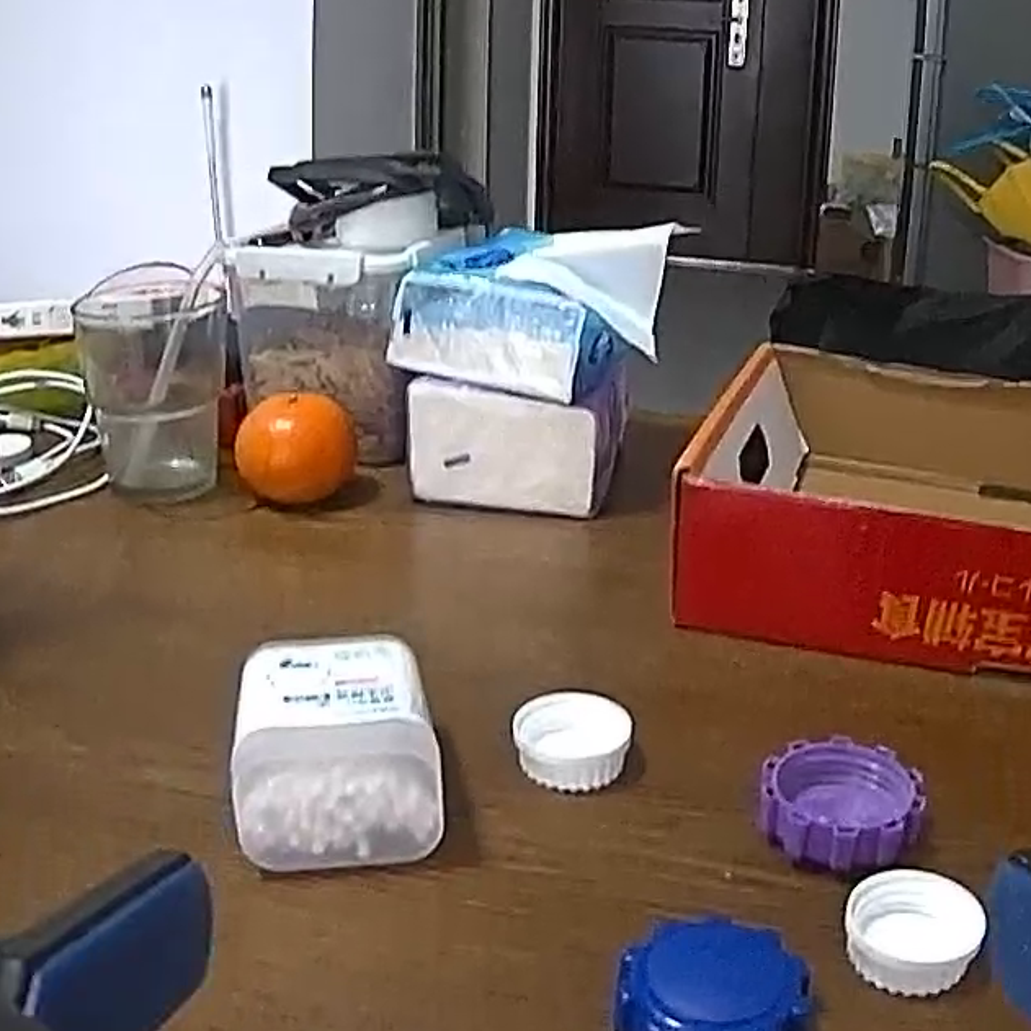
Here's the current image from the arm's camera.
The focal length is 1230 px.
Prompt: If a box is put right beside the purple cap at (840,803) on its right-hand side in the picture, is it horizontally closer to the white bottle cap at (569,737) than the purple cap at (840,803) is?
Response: No.

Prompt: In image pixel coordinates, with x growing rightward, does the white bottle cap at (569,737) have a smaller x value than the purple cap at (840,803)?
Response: Yes.

